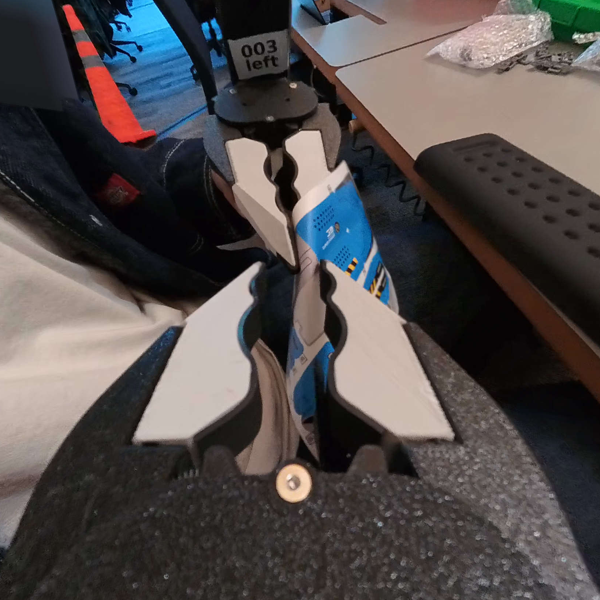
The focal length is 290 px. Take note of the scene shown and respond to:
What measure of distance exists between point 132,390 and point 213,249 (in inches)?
11.16

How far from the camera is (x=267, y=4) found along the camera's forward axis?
0.17 metres

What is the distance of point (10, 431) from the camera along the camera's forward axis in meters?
0.13

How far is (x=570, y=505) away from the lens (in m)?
0.22

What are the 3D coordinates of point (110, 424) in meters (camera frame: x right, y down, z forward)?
(-0.042, 0.027, 0.065)

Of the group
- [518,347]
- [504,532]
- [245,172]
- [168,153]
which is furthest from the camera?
[518,347]

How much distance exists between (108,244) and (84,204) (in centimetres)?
3.1

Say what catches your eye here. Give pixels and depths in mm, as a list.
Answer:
- leaflet (337, 232): 154 mm
- orange cone (98, 76): 1796 mm

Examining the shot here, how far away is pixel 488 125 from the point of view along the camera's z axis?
38.5cm

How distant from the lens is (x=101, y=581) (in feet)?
0.14

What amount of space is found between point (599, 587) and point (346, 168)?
12.30 inches

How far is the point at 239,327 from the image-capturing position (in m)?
0.09

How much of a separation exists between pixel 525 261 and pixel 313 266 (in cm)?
21.1

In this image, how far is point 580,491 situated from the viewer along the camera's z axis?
222 mm

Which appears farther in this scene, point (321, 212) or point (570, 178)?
point (570, 178)

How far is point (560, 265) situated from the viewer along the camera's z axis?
9.06 inches

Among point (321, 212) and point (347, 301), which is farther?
point (321, 212)

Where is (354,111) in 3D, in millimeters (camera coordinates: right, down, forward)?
(96, -336, 517)
